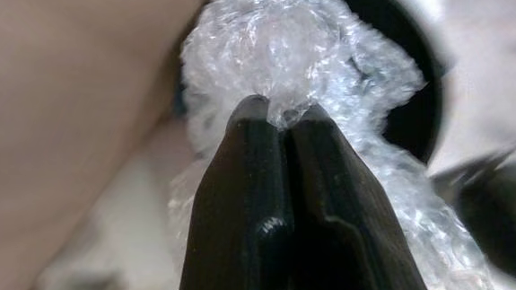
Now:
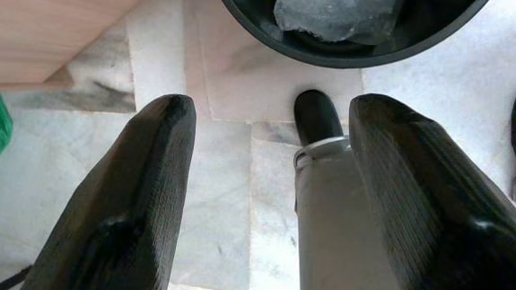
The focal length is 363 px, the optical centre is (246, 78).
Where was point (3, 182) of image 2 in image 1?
out of view
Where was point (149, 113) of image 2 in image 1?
on the gripper
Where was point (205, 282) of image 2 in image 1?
out of view
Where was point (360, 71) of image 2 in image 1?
hidden
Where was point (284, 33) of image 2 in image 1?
hidden
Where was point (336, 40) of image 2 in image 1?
hidden
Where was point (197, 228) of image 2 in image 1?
out of view
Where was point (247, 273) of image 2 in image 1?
out of view
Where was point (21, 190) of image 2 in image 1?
out of view
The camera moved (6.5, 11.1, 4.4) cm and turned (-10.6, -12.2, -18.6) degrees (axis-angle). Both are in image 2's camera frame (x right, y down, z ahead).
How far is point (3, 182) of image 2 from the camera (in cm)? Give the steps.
In image 1: out of view, so can't triangulate
Estimated depth ≈ 84.4 cm
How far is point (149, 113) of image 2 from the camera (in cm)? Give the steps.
In image 1: it moves with the camera, so can't triangulate
Estimated depth ≈ 8.2 cm
